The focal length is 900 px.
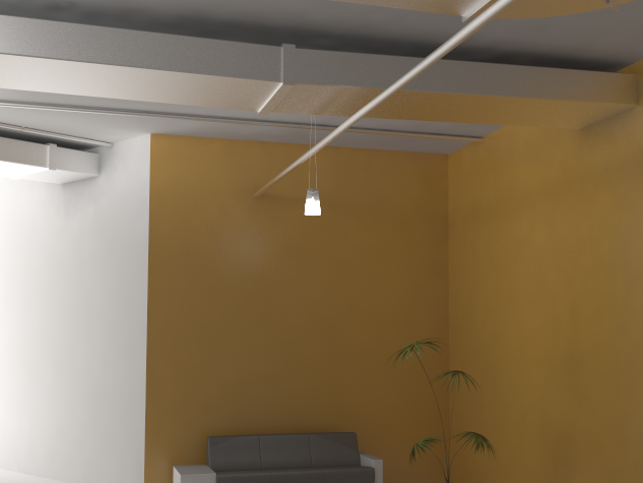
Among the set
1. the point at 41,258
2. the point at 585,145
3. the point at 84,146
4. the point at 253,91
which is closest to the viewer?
the point at 253,91

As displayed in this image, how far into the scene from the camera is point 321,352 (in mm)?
11723

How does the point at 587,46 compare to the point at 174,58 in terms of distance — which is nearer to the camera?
the point at 174,58

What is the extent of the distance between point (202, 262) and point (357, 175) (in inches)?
93.8

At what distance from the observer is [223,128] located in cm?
1112

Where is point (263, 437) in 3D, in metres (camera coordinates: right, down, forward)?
(-0.71, 2.41, 11.04)

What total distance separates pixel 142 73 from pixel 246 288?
4.75 meters

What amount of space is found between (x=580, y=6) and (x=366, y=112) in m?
2.00

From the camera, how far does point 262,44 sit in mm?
7359

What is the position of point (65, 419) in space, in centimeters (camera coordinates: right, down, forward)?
(-349, 243, 1234)

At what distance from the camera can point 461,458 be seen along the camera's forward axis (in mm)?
11667

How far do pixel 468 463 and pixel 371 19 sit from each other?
6.40m

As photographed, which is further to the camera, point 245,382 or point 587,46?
point 245,382

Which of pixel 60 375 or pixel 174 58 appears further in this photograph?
pixel 60 375

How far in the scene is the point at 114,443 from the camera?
11479 mm

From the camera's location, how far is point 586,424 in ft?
29.0

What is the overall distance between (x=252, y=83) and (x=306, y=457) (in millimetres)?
5361

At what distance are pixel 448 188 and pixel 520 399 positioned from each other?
3.43m

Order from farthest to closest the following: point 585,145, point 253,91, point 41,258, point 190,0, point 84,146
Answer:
point 41,258 > point 84,146 > point 585,145 > point 253,91 > point 190,0

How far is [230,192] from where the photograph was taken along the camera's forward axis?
11620 mm

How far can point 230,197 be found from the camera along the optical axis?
38.1 ft

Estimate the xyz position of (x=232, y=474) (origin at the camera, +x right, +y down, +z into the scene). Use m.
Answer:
(-1.02, 2.65, 10.21)

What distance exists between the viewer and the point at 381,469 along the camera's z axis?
10.7m
